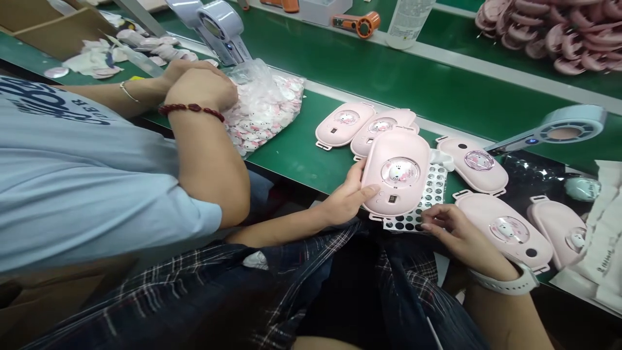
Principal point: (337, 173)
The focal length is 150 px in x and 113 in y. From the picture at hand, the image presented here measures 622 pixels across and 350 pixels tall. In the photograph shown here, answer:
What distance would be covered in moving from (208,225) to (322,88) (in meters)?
0.465

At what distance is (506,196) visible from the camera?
318mm

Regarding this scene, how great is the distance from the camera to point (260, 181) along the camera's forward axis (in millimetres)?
474

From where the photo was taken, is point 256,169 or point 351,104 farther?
point 256,169

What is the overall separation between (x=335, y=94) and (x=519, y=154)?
495 millimetres

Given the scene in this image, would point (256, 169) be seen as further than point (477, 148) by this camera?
Yes

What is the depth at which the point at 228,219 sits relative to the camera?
221mm

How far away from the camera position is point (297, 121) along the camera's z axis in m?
0.378

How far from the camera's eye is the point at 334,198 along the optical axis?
8.15 inches

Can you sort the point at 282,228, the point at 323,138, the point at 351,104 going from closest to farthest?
the point at 282,228 → the point at 323,138 → the point at 351,104

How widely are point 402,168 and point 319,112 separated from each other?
0.961 feet

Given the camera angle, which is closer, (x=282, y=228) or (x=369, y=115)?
(x=282, y=228)

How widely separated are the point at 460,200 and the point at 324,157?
0.312 m

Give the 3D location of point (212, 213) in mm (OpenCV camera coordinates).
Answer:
(-159, 67, 192)

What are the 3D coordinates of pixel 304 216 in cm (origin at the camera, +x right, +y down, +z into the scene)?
(-5.0, 8.3, 22.5)

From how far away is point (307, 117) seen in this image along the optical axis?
381 mm

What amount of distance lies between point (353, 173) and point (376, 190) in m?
0.046

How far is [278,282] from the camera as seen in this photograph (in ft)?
0.485

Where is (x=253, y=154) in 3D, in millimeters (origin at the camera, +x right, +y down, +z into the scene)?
(-192, -57, 346)

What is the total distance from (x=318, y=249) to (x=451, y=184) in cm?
32.0

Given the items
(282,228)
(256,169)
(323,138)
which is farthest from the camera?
(256,169)

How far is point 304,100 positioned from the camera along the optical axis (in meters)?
0.399

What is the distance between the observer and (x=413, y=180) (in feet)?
0.719
